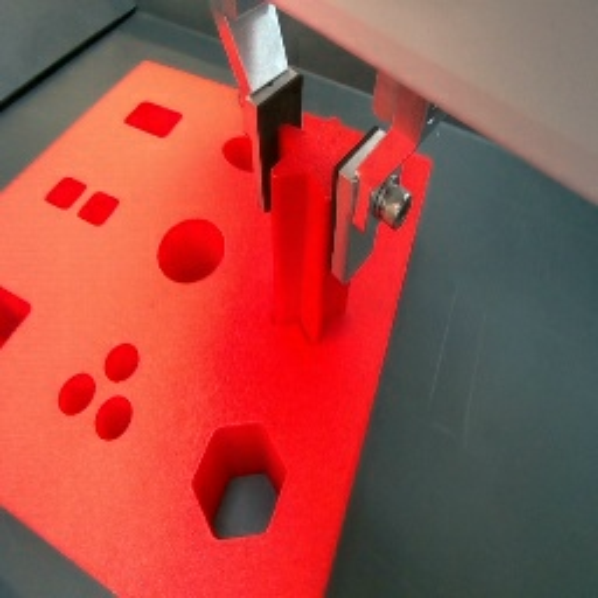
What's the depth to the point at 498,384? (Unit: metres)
0.222 m
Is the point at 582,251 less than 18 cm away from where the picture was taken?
No
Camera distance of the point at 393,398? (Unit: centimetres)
21.5 cm
